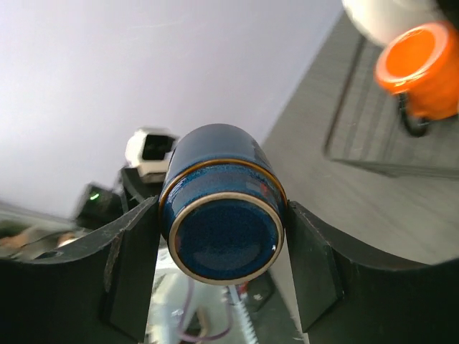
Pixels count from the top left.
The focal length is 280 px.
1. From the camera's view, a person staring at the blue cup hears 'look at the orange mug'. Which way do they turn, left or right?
right
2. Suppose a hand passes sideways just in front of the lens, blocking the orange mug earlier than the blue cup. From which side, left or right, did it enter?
right
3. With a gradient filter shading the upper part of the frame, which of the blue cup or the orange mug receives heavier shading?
the orange mug
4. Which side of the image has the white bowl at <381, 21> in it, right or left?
right
